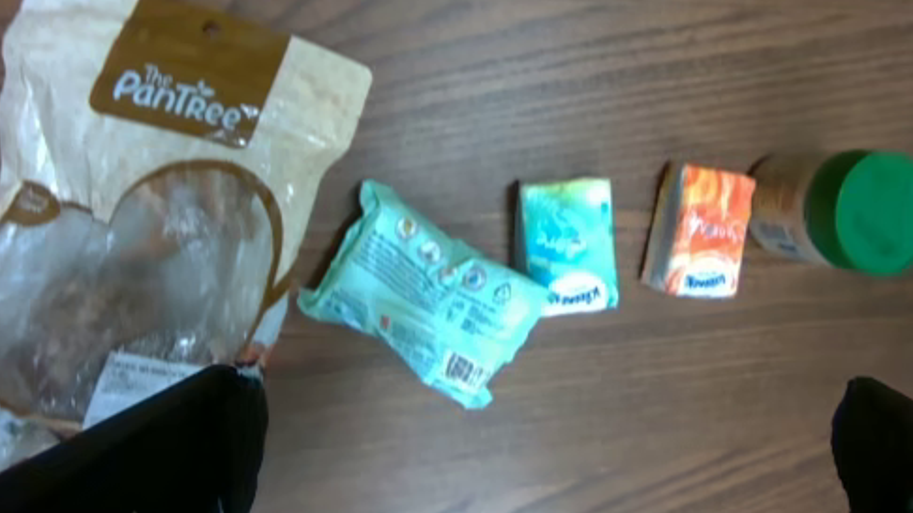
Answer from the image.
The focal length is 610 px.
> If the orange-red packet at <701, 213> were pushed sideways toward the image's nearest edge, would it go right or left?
right
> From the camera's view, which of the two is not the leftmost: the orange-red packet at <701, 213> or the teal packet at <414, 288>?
the orange-red packet
